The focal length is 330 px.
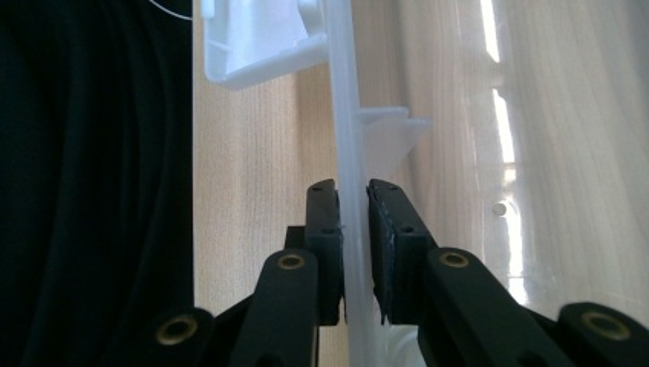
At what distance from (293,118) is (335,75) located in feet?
0.382

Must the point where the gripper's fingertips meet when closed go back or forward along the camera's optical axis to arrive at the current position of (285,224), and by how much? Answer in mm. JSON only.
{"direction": "forward", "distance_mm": 61}

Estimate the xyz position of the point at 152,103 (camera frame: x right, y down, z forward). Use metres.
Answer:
(-0.105, -0.049, 0.202)

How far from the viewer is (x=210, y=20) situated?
117 millimetres

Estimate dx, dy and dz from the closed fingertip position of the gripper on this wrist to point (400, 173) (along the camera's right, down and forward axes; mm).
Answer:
(31, -12, 60)

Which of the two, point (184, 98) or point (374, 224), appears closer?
point (374, 224)

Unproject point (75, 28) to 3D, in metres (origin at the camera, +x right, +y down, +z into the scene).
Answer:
(-0.139, -0.087, 0.185)

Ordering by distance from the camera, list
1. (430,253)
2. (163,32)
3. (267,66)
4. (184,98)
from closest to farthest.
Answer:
(430,253), (267,66), (184,98), (163,32)

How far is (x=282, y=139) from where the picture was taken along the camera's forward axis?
0.180m

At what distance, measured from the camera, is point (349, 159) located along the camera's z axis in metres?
0.071

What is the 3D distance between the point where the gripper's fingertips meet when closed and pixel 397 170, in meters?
0.068

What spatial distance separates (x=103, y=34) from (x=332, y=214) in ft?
0.673

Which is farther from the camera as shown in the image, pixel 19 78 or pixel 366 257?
pixel 19 78

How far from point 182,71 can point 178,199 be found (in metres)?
0.090

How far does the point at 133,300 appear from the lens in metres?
0.187

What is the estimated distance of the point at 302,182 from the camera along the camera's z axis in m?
0.176

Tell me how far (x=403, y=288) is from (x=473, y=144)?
12.2 centimetres

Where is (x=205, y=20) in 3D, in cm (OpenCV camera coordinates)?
(-4.1, -5.7, 11.6)

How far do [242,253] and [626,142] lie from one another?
0.664 feet

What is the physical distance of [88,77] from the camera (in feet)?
0.590

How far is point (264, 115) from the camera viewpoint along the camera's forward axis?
0.599 ft

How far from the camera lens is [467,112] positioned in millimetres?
174

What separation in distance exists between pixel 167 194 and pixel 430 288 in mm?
171

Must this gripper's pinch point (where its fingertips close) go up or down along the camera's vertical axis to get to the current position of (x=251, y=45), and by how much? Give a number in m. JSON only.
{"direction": "up", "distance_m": 0.052}

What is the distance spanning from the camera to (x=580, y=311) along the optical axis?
0.184 feet

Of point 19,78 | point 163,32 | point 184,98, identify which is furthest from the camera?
point 163,32
